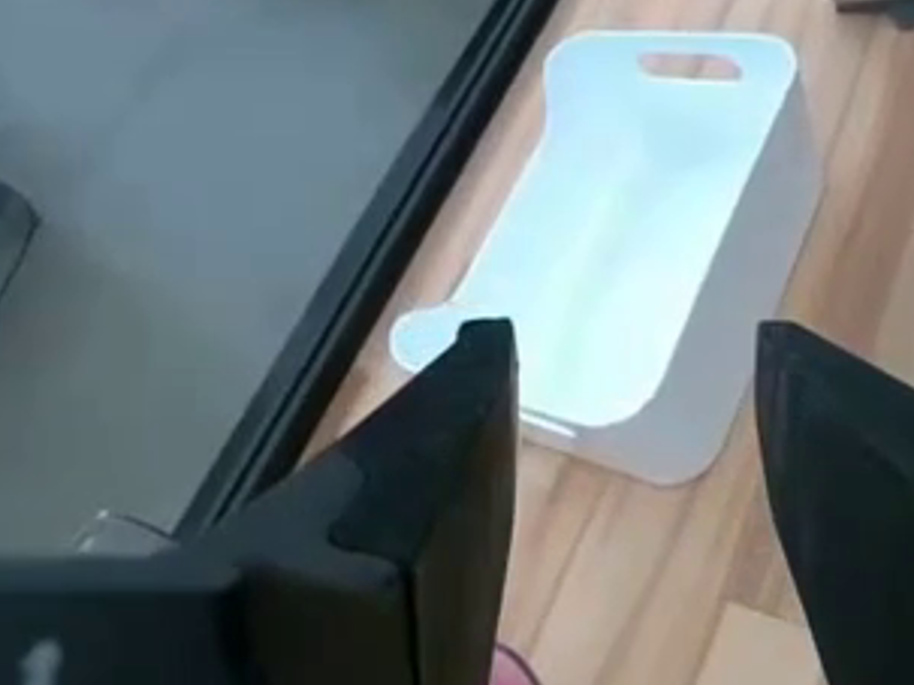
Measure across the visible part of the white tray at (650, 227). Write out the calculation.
Real size: about 20.5 cm
Opposite edges: (530, 436), (750, 34)
Size in pixels = sqrt((750 - 530)^2 + (436 - 34)^2) = 458 px
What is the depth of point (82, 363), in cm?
225.1
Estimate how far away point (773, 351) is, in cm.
10.0
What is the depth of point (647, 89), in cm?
50.7
